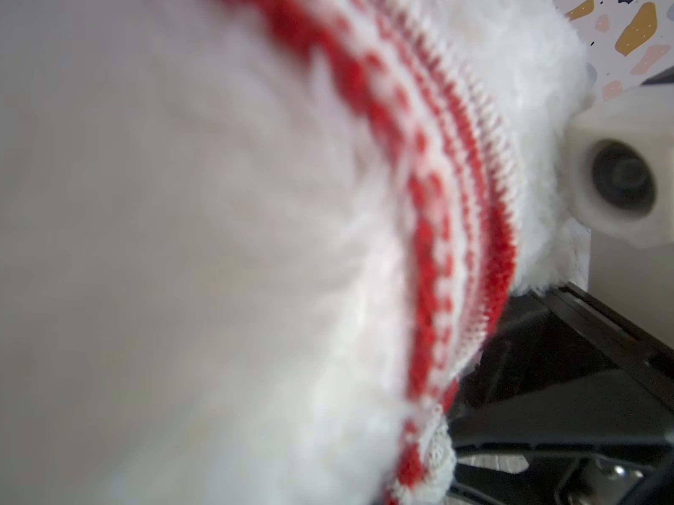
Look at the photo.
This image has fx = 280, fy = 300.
Query: What depth does the camera see the point at (635, 77) at in metres? A rough figure will do. Return JSON.
Result: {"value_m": 0.47}
Query: I'd like the distance from the camera to the point at (559, 440). I need it in metres. A rough figure will do. Return JSON.
Result: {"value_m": 0.08}
Query: Tell me how far into the scene the point at (523, 414) sits, measured from the camera. I need it in metres. A rough figure will do. Return JSON.
Result: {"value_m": 0.09}
Query: Measure the point at (559, 440) to the point at (657, 159), straight line. I need it in metres. A rough figure will do. Return JSON.
Result: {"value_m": 0.07}
Query: how far between the point at (523, 414) and the point at (345, 414)
I need it in metres. A rough figure will do. Return JSON.
Result: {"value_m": 0.06}
Query: Tell me the distance between the camera and the point at (345, 414). I need it in metres. A rough figure will do. Return JSON.
Result: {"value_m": 0.07}
Query: What depth does the camera see the point at (646, 376) at in metres? A rough figure will do. Return JSON.
Result: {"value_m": 0.09}
